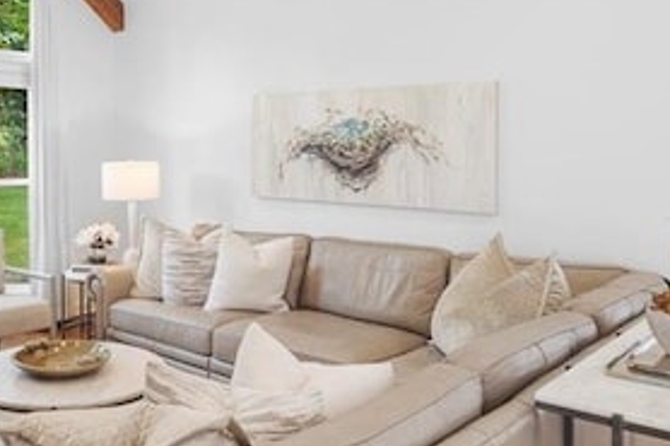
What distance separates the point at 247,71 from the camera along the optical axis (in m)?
5.34

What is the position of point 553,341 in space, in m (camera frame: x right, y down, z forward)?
(0.67, 0.35, 2.51)

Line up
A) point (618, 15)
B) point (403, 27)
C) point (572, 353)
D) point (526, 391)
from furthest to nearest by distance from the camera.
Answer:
point (403, 27), point (618, 15), point (572, 353), point (526, 391)

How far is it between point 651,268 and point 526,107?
100 cm

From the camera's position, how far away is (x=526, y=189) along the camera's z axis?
4.19 m

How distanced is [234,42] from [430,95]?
5.58ft

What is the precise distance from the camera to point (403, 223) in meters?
4.69

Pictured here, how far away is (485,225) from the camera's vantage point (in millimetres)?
4374

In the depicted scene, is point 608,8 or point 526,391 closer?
point 526,391

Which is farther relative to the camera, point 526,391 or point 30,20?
point 30,20

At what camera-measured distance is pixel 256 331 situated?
6.46 feet

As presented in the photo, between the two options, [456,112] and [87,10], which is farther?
[87,10]

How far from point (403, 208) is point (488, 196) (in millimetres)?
564

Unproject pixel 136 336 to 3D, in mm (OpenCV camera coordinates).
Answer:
(-1212, 670, 4598)

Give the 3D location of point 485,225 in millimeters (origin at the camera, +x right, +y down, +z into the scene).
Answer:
(825, -9, 4374)

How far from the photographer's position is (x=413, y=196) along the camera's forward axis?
4.57 meters

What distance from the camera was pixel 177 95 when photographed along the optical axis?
5.80m

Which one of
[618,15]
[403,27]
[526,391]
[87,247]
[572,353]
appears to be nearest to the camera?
[526,391]

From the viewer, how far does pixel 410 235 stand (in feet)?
15.3

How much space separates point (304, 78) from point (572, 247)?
201 cm

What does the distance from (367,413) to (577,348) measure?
119 cm

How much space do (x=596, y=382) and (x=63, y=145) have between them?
469cm

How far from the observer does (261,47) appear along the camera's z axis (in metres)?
5.23
